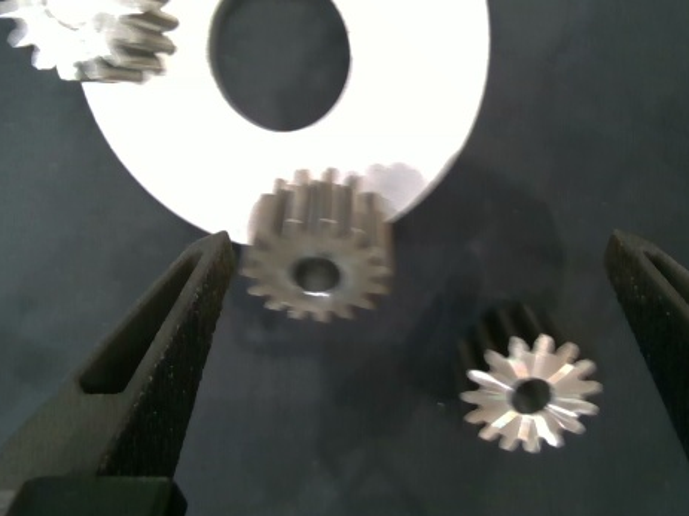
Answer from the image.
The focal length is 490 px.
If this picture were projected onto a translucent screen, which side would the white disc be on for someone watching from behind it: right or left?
right
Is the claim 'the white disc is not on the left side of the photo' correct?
no
